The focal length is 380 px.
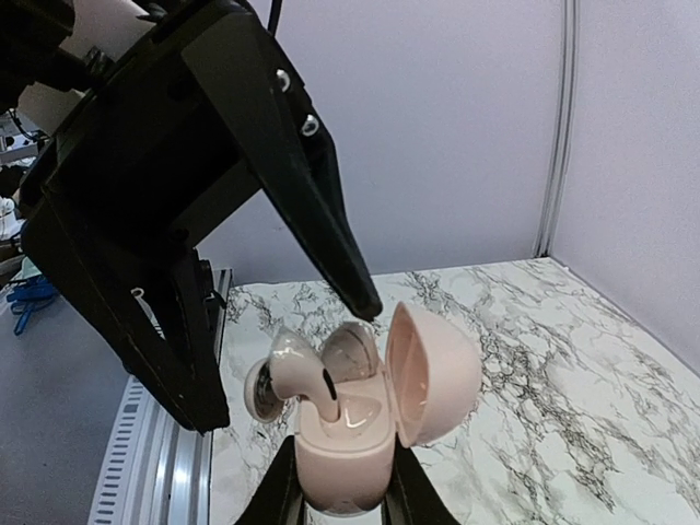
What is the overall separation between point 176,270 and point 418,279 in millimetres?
610

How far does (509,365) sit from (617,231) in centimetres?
40.6

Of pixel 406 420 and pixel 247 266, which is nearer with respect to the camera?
pixel 406 420

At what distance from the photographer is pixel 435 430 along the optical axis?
2.45 inches

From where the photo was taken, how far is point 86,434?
345mm

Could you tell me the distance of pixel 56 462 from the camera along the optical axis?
29.9 cm

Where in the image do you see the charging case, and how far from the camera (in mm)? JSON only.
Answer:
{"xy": [339, 438], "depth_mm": 66}

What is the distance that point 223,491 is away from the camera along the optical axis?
306 mm

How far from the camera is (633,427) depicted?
0.34 meters

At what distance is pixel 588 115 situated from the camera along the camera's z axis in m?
0.65

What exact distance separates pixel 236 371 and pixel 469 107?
638mm

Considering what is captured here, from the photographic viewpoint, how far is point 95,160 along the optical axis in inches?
3.54

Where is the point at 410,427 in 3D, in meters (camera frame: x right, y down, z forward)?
(0.014, 0.032, 0.067)

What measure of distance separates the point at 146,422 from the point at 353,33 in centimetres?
68.0

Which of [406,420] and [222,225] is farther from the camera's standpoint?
[222,225]

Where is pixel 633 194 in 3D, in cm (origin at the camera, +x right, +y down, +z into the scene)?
(56.1, -12.5, 56.2)

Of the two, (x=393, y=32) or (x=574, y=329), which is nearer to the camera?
(x=574, y=329)

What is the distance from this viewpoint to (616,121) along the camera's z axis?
57.6 centimetres

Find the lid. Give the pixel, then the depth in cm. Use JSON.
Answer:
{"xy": [432, 372], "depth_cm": 6.4}
